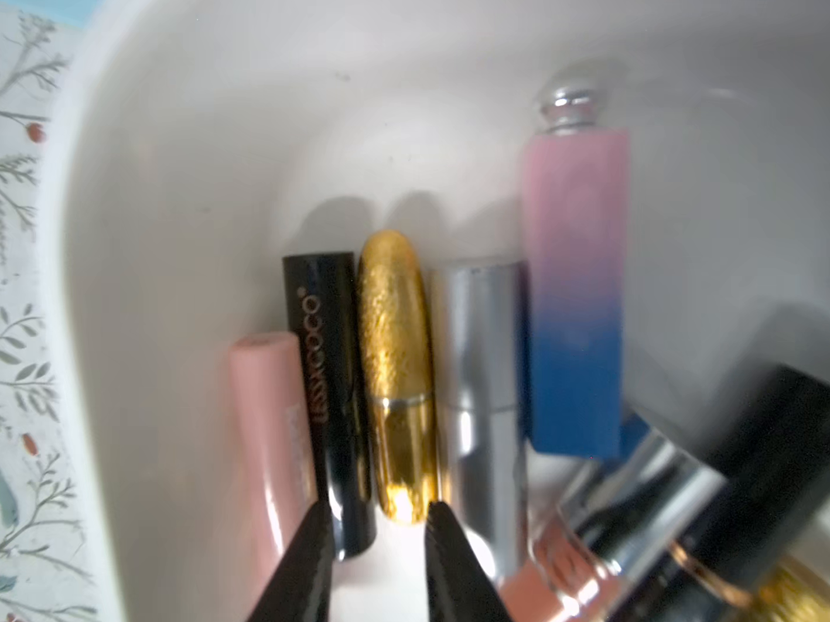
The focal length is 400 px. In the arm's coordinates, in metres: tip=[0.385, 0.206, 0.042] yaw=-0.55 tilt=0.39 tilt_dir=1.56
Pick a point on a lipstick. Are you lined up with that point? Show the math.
Lipstick: pixel (391, 290)
Where the gripper would land: (395, 498)
Gap right in the image ≈ -0.001 m
Gap up in the image ≈ 0.052 m
Image right, in the arm's axes = (cos(yaw), sin(yaw)) = (cos(-0.55), sin(-0.55)) = (0.853, -0.523)
Image up, in the arm's axes = (-sin(yaw), cos(yaw)) = (0.523, 0.853)
Move = gap right · image right + gap up · image up = -0.001 · (0.853, -0.523) + 0.052 · (0.523, 0.853) = (0.026, 0.045) m
New position = tip + move = (0.385, 0.206) + (0.026, 0.045) = (0.411, 0.251) m
Length of the move = √(0.026² + 0.045²) = 0.052 m
Lined up (within 0.02 m)? 0.052 ≥ 0.02, so no
